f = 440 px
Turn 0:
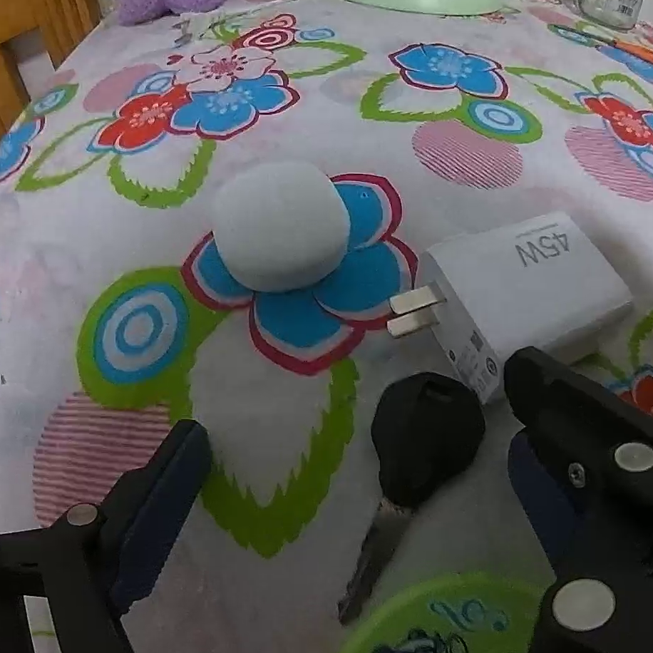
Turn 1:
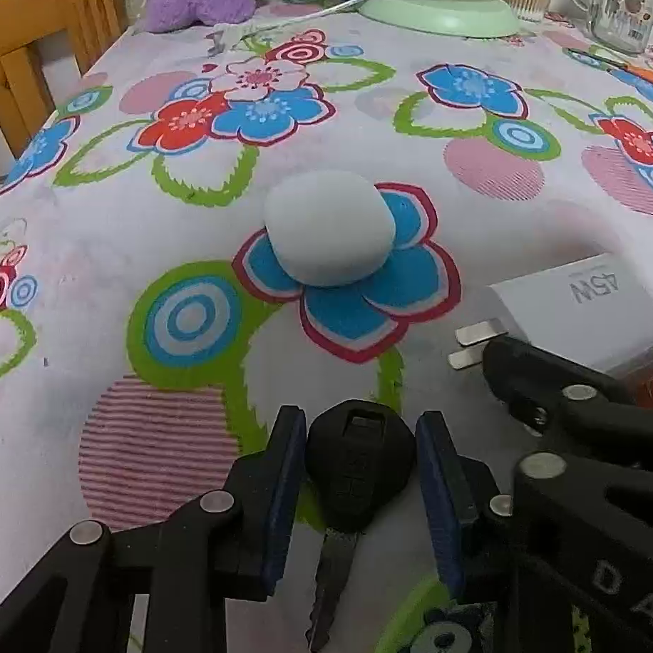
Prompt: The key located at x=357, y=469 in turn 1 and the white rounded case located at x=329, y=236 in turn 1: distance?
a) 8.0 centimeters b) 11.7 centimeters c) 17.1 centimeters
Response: a

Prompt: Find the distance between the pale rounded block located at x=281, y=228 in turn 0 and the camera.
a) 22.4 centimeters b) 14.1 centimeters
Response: b

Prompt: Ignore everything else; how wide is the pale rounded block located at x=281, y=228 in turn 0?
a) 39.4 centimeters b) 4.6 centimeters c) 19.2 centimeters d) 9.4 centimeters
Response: b

